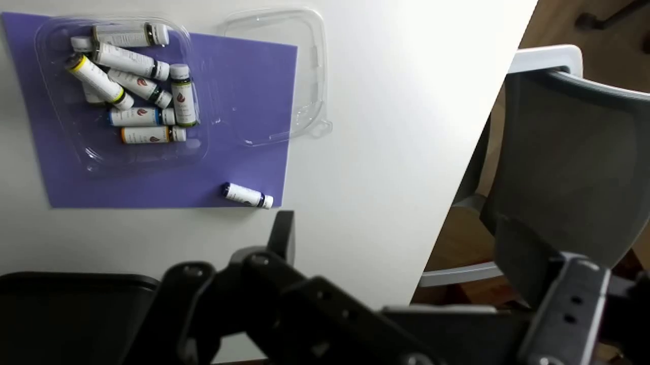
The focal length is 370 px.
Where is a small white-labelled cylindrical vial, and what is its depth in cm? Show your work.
Location: (235, 193)
Edges: (222, 189), (272, 204)
Size in the image = √((272 - 222)² + (204 - 189)²) = 52 px
Physical size ≈ 8.0 cm
Depth = focal length · physical size / size in the image = 370 · 8.0 / 52 = 56.9 cm
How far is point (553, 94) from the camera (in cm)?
78.2
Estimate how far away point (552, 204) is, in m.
0.875
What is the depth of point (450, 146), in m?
0.645
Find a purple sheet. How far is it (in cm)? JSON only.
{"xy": [176, 176], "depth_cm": 54.7}
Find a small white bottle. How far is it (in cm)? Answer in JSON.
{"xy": [84, 70], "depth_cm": 40.3}
